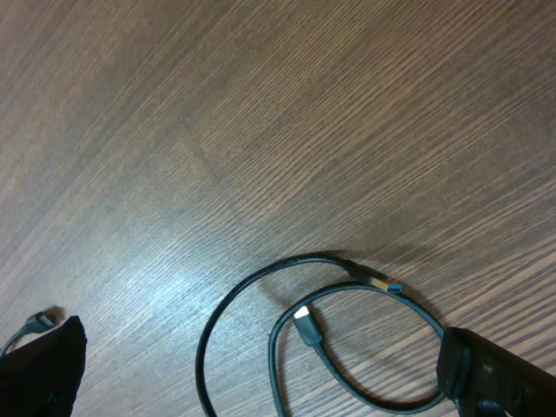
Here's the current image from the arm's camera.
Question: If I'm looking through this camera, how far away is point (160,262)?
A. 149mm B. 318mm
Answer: B. 318mm

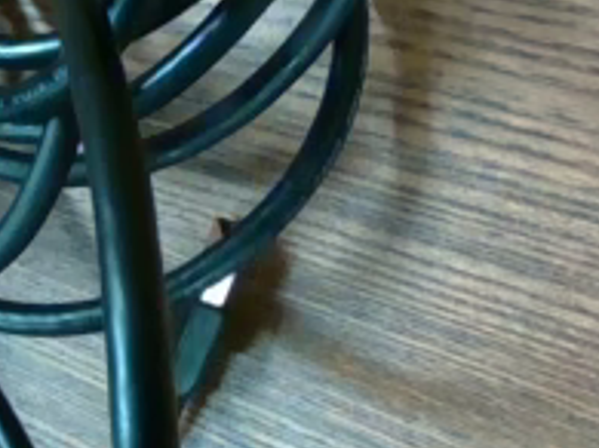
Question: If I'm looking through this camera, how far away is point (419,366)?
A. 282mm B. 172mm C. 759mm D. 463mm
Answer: B. 172mm

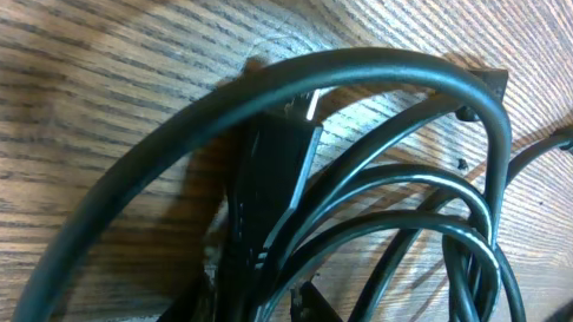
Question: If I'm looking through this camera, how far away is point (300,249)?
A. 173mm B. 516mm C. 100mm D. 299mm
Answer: C. 100mm

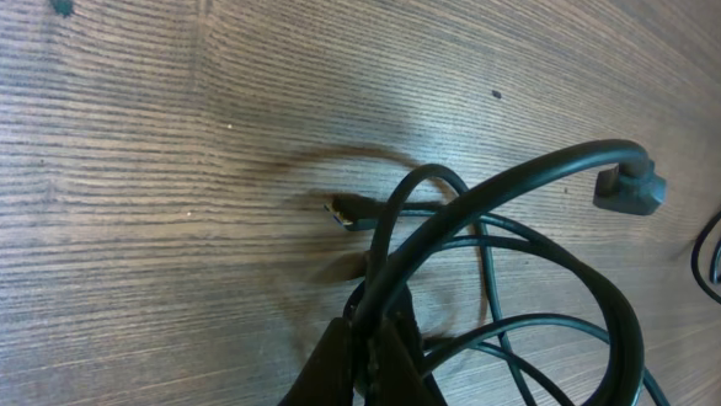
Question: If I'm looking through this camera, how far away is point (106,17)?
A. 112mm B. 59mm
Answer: A. 112mm

